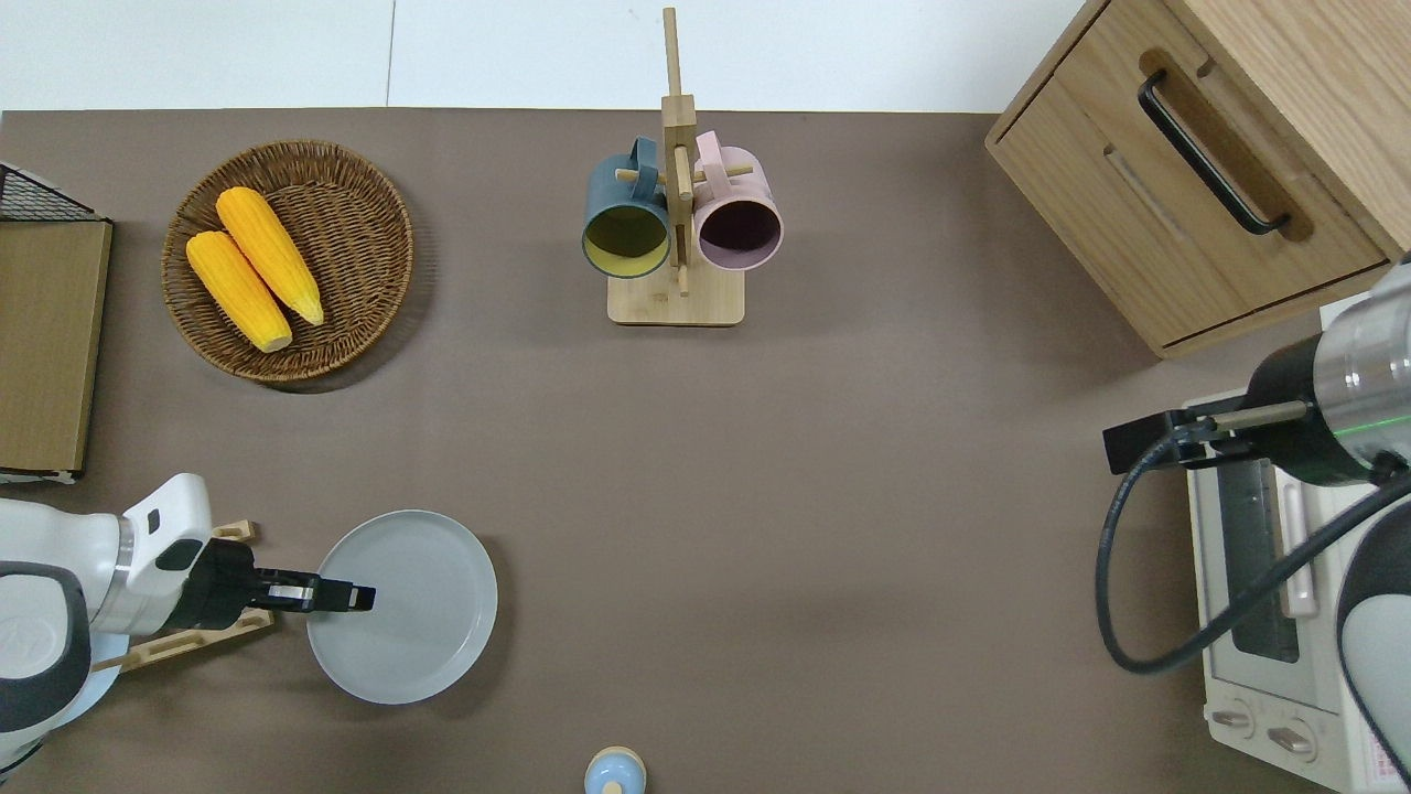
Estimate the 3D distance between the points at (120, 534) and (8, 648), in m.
0.12
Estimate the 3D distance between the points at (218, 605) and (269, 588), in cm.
3.8
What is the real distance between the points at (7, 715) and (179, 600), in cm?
16.0
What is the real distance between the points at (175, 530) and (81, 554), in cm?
5.7
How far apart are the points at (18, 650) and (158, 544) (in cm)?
10.8
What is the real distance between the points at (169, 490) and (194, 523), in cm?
4.8
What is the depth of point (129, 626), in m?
0.57
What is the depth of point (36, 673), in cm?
46.8
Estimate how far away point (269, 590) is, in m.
0.64
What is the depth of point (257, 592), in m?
0.64
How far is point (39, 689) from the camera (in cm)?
46.7
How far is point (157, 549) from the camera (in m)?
0.56
